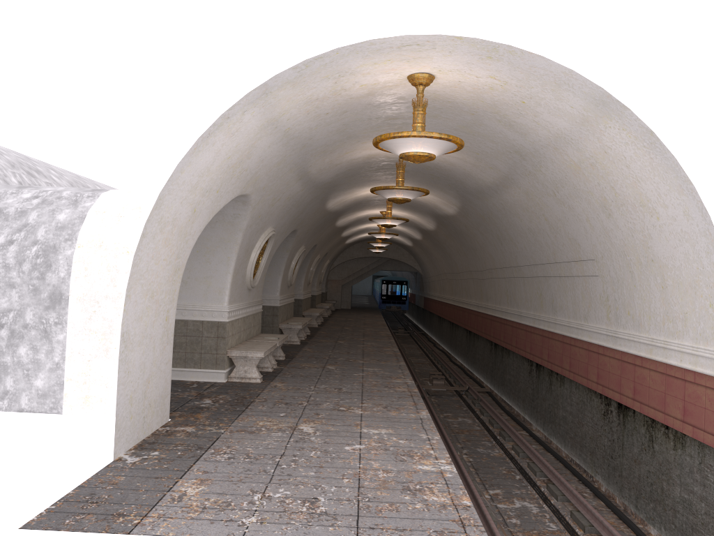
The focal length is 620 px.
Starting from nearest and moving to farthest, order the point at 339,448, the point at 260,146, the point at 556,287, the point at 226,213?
1. the point at 339,448
2. the point at 260,146
3. the point at 226,213
4. the point at 556,287

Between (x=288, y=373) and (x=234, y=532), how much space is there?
696 centimetres

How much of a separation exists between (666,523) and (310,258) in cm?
1592

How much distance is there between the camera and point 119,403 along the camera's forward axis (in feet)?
18.7

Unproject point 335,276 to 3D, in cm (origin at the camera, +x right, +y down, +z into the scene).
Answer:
(-122, 46, 3545)

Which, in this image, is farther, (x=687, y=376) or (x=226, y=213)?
(x=226, y=213)

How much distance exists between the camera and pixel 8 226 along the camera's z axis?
7543 millimetres

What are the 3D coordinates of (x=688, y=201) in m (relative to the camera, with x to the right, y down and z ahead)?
(3.11, -0.62, 5.80)

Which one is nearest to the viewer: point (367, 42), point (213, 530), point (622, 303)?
point (213, 530)

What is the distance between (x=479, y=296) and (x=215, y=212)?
11.9 meters

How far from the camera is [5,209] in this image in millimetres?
7719

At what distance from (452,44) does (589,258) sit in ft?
14.3

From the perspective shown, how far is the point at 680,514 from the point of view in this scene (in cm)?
662

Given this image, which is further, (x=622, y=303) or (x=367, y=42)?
(x=622, y=303)

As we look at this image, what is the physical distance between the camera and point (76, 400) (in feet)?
23.9

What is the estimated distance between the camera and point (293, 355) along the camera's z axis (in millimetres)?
13729

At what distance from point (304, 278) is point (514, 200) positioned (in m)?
12.3

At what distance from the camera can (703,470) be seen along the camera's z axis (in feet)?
20.5

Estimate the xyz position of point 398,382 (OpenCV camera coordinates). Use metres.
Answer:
(0.72, 1.98, 10.67)

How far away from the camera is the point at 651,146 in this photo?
5.81m

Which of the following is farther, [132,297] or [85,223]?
[85,223]

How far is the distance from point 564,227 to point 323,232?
11170mm

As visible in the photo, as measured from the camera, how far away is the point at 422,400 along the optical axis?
9125 millimetres
